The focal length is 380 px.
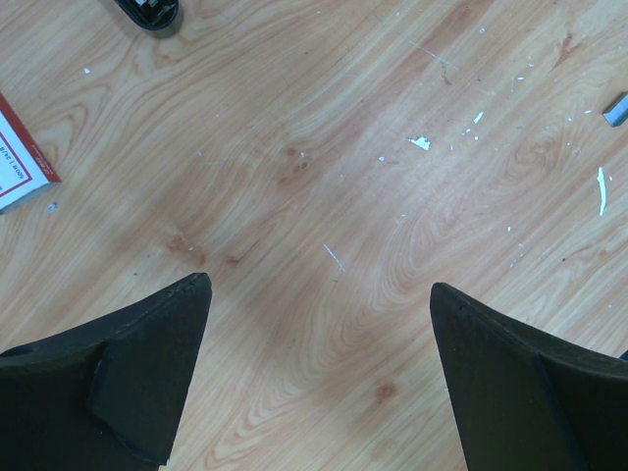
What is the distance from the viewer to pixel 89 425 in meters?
0.07

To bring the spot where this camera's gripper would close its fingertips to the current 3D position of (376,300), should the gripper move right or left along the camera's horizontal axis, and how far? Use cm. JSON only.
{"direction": "right", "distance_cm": 3.9}

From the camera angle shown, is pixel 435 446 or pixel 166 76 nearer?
pixel 166 76

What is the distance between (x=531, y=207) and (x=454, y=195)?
0.187ft

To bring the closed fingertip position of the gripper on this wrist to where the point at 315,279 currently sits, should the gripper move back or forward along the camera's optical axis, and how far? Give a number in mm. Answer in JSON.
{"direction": "forward", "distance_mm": 105}

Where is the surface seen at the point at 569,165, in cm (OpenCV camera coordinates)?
(17.3, -5.1, 26.3)

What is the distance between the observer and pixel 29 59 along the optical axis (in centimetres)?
21.8

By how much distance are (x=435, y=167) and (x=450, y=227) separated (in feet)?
0.14

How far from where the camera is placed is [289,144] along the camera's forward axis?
24.1 cm

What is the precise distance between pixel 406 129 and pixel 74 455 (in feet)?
0.76

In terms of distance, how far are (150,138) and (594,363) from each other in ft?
0.78

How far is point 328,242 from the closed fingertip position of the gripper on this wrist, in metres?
0.10

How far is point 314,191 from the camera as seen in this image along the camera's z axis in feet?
0.81

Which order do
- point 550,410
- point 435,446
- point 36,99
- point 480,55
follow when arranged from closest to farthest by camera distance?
point 550,410 → point 36,99 → point 480,55 → point 435,446

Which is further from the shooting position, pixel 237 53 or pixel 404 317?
pixel 404 317

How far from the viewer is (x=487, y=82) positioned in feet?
0.82

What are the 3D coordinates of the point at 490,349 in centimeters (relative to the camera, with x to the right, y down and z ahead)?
(4.3, 2.8, 9.6)

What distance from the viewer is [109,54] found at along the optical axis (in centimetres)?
22.3

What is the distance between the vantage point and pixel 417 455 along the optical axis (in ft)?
0.92

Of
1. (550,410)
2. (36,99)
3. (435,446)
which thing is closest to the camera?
(550,410)

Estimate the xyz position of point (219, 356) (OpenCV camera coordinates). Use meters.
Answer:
(-0.067, 0.078, 0.255)

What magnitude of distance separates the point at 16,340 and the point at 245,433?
0.522 ft

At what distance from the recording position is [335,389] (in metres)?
0.27

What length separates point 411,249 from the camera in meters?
0.26

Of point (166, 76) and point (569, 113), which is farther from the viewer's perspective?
point (569, 113)

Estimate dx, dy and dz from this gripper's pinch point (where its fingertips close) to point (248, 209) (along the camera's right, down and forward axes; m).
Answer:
(-0.044, -0.037, 0.094)

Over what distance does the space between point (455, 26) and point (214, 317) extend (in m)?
0.24
